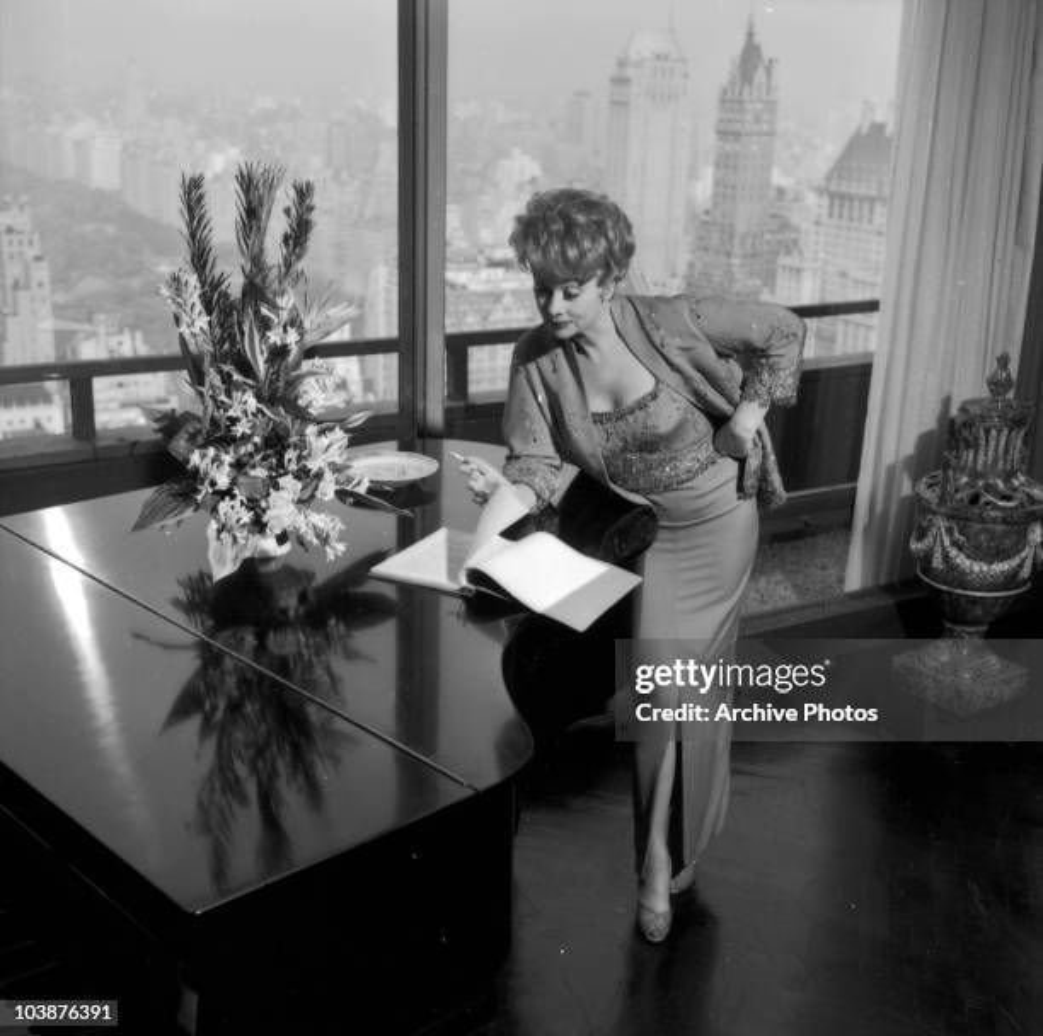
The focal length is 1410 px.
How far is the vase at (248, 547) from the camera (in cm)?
250.6
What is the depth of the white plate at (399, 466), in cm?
321.9
